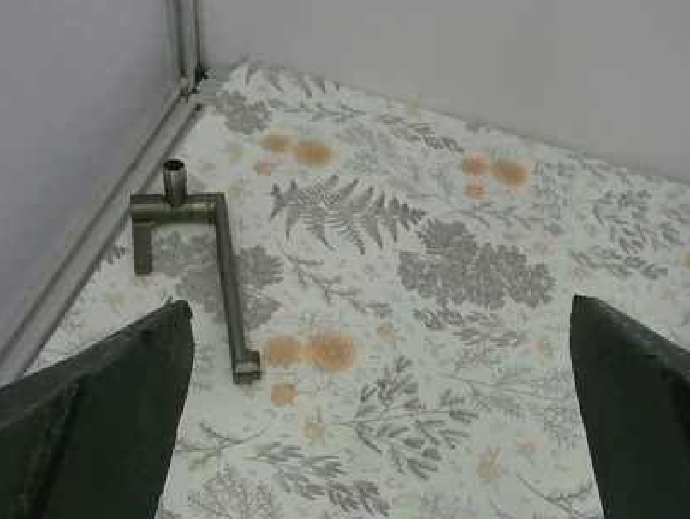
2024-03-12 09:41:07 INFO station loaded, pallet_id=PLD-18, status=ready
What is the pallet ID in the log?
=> It's PLD-18.
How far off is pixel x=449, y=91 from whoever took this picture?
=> 754 mm
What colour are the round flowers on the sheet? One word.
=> Orange
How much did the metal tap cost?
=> Can't tell from the photo.
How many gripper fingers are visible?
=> Two gripper fingers are visible.
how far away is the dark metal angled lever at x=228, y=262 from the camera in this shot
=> 586 mm
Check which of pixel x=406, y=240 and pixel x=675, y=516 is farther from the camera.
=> pixel x=406, y=240
